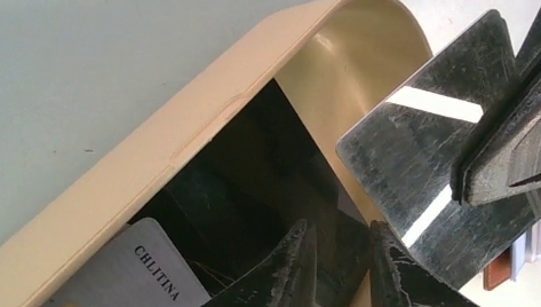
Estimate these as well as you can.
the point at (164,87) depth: 0.158 m
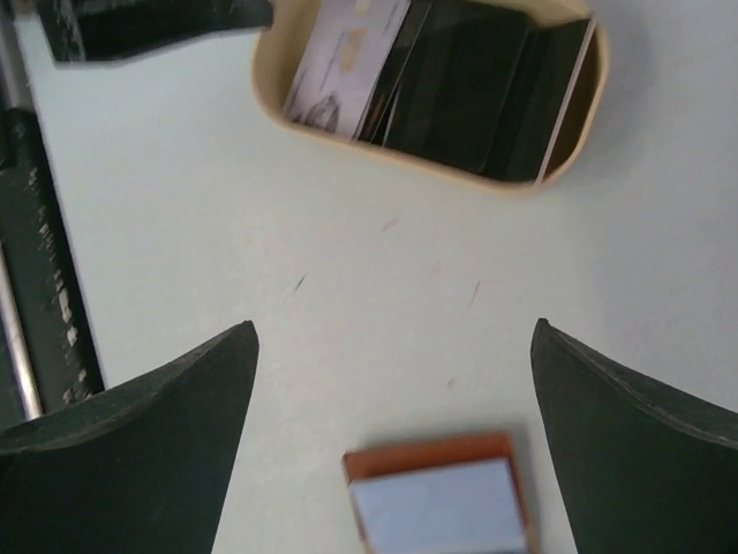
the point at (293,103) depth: 0.304 m
